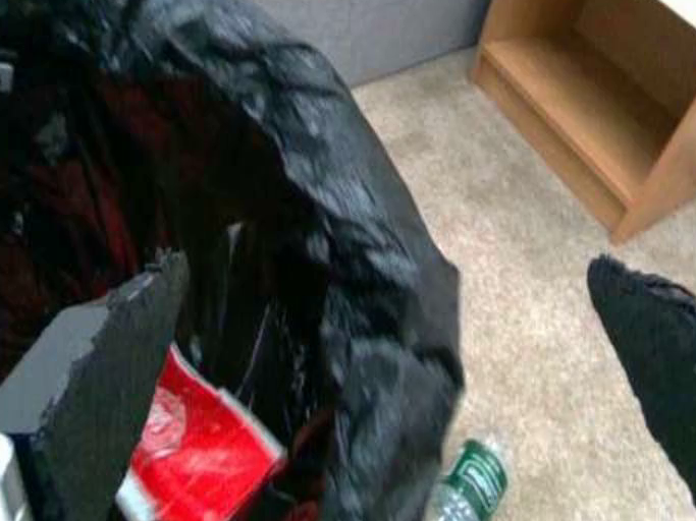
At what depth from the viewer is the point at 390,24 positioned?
927 mm

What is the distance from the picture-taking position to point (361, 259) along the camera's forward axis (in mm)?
187

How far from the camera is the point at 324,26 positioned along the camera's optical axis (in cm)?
83.8

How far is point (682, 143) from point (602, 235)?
164 mm

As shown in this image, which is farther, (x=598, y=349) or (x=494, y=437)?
(x=598, y=349)

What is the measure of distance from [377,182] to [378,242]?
2.0cm

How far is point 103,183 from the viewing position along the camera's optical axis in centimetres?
26.6

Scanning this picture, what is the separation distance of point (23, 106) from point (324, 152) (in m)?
0.154

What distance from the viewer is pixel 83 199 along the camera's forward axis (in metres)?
0.270

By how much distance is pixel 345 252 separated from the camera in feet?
0.621

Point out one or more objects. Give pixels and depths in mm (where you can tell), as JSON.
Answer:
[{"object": "inner bag wall", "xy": [269, 353]}, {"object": "green label", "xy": [464, 501], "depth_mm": 495}]

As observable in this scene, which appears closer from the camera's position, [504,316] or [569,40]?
[504,316]

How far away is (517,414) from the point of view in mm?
630

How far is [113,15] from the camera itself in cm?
20.6

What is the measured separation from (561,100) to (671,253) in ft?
0.943

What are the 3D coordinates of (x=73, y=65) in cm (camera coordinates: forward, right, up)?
(22.5, -12.3, 6.6)

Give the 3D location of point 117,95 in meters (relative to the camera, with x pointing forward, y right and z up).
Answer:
(0.230, -0.105, 0.057)

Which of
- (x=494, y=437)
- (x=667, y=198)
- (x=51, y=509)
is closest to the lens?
(x=51, y=509)
